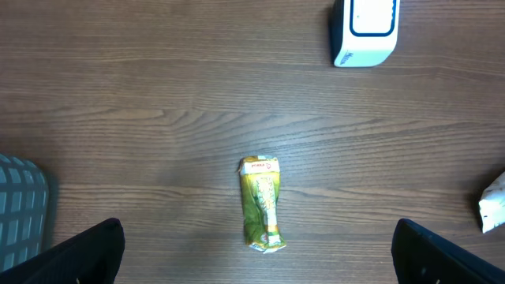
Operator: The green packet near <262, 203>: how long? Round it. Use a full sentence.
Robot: The estimate for the length of the green packet near <262, 203> is 14 cm.
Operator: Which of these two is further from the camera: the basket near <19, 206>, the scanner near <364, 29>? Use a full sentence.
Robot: When the basket near <19, 206> and the scanner near <364, 29> are compared by camera distance, the farther is the scanner.
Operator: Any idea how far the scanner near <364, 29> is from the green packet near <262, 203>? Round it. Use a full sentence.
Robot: The distance separating the scanner near <364, 29> and the green packet near <262, 203> is roughly 30 cm.
